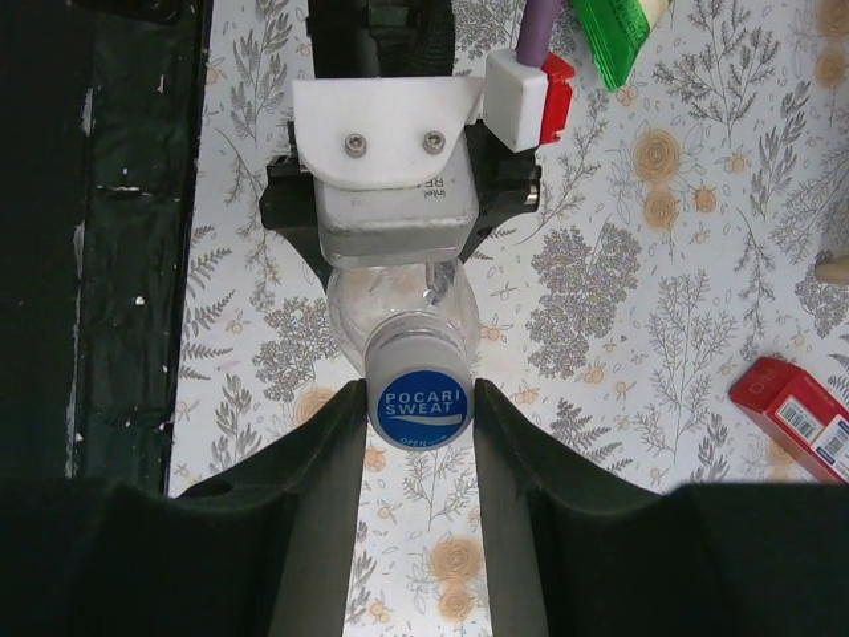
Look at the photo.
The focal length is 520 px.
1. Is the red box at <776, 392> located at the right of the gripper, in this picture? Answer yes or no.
yes
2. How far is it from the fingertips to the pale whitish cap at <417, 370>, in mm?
15 millimeters
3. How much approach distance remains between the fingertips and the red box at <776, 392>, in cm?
14.3 centimeters
